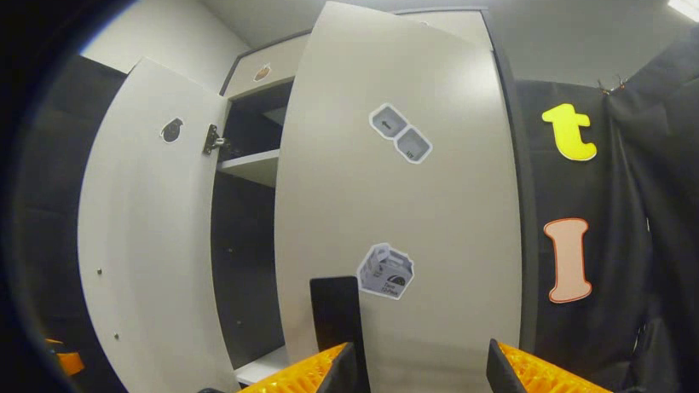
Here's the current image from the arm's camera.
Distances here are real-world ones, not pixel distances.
For the log: distance between the spot at (609,253) and the spot at (376,98)? Roughly is fine. Don't use digits.
Ninety-one centimetres

What is the depth value of the spot at (617,341)? Roughly is fine. Don't use digits.
Forty-four centimetres

I'm trying to tell which is farther from the camera, the spot at (609,253) or the spot at (230,336).
The spot at (609,253)

Can you measure the spot at (306,247) to the spot at (365,200)? Roughly is fine. Don't use digits.
Eight centimetres

